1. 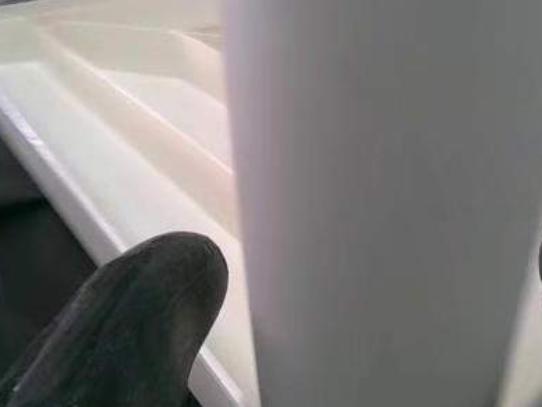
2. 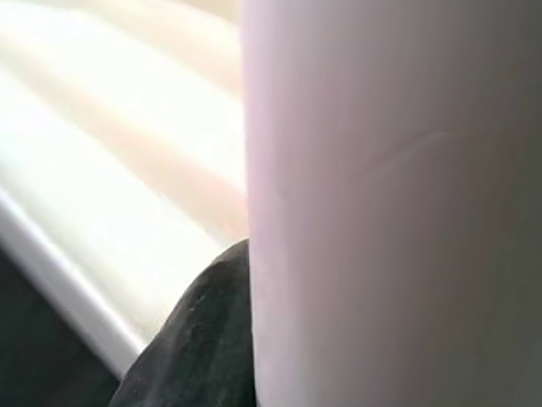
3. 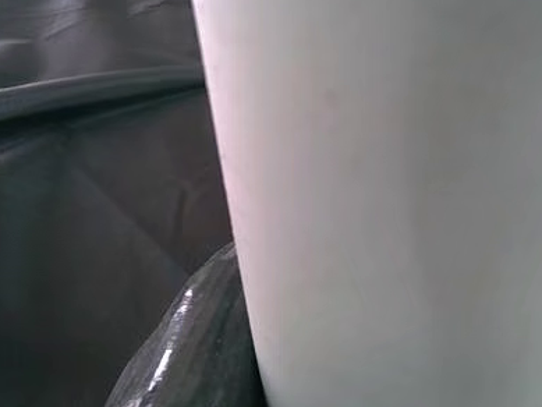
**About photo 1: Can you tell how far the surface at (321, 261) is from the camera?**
Roughly 7.2 centimetres.

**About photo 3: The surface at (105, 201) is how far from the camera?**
I'd estimate 22.8 centimetres.

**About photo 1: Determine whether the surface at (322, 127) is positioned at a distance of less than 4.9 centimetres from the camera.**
nope

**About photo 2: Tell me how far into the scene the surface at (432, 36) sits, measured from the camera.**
About 4.6 centimetres from the camera.

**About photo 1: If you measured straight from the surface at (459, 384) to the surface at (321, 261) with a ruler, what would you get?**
I'd say 2.8 centimetres.

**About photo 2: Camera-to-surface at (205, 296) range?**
I'd say 7.0 centimetres.

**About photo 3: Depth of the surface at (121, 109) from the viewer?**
It's 26.3 centimetres away.

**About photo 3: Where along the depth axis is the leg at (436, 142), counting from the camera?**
Maybe 4.7 centimetres.

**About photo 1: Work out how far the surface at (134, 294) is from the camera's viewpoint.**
7.4 centimetres or so.

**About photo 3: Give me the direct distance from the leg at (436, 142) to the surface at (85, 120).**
Roughly 23.4 centimetres.

